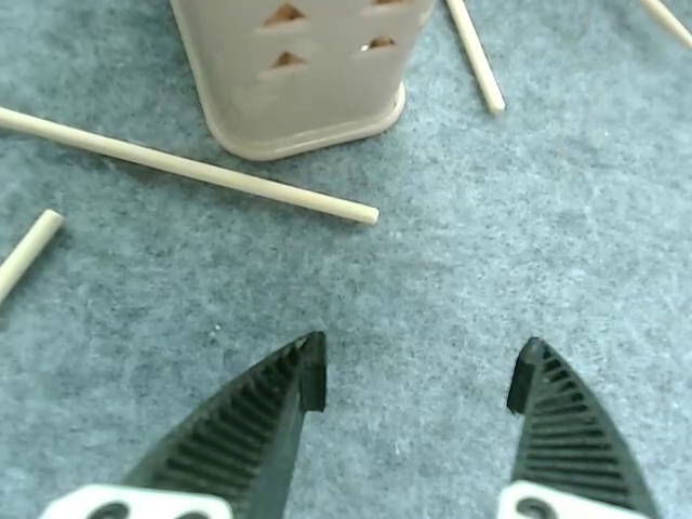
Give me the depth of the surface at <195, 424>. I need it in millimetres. Its depth is about 93mm.
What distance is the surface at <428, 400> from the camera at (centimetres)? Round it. Looks like 16cm.
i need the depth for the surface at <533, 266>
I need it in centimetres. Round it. About 18cm.
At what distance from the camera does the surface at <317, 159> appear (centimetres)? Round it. Close to 17cm.
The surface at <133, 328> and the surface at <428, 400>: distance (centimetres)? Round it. It's about 9cm.
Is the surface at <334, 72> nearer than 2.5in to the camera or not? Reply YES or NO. NO
